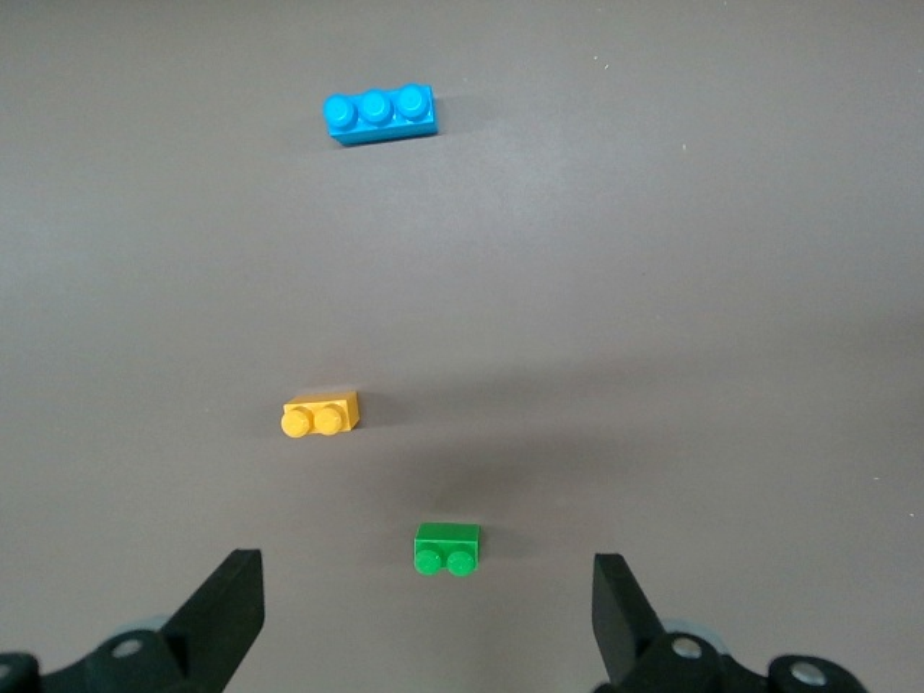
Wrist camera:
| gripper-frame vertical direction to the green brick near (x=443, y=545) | down |
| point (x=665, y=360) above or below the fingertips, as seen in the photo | above |
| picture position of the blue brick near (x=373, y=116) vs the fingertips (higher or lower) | higher |
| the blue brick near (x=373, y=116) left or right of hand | left |
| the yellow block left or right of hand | left |
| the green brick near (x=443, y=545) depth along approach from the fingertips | 371 mm |
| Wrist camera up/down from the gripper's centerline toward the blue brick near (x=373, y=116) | up |
